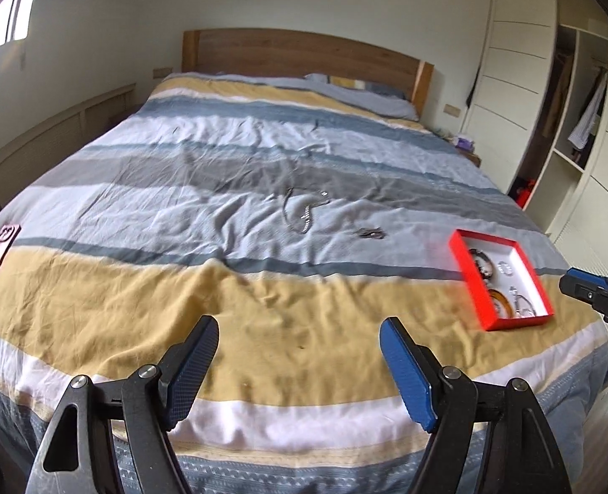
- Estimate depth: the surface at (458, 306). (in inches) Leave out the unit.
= 13
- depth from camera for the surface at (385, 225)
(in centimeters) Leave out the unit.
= 47
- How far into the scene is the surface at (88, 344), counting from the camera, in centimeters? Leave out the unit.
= 20
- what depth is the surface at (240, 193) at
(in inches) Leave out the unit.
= 19
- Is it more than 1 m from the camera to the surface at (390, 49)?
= Yes
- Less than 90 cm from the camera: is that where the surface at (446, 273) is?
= Yes
